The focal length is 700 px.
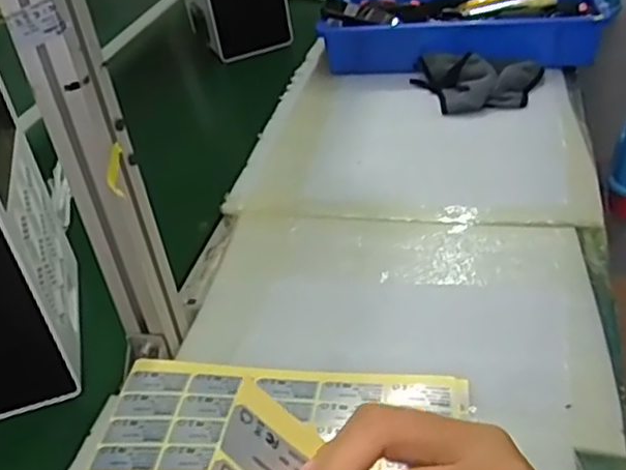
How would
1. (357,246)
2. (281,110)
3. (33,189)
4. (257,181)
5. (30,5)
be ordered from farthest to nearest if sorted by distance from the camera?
1. (281,110)
2. (257,181)
3. (357,246)
4. (33,189)
5. (30,5)

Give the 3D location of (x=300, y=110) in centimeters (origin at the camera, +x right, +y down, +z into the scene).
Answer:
(-1.8, -17.9, 100.7)

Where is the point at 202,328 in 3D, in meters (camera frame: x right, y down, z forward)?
(-0.105, 0.089, 0.665)

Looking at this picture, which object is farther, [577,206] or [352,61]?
[352,61]

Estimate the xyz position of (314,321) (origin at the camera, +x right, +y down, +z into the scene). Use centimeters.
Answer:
(0.1, 8.4, 68.0)

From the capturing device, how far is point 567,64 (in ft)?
3.41

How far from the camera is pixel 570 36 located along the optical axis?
1021 mm

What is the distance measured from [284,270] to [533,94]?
1.627 feet

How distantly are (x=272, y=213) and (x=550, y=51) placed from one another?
1.716 ft

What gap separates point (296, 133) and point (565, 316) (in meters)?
0.46

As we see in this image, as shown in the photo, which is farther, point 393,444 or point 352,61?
point 352,61

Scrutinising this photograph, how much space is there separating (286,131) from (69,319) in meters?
0.41

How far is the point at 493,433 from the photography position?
0.833ft

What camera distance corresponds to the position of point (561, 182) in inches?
31.76

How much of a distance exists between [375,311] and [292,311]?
0.08 metres

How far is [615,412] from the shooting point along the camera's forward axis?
53.4cm

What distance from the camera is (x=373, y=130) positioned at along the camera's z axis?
94.5 cm

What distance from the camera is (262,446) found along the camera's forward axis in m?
0.27

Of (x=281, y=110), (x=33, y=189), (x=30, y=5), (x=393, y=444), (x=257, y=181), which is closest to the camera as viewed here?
(x=393, y=444)

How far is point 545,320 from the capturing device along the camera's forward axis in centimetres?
62.8

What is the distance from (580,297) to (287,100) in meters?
0.56

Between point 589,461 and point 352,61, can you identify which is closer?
point 589,461

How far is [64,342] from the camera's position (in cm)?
63.0
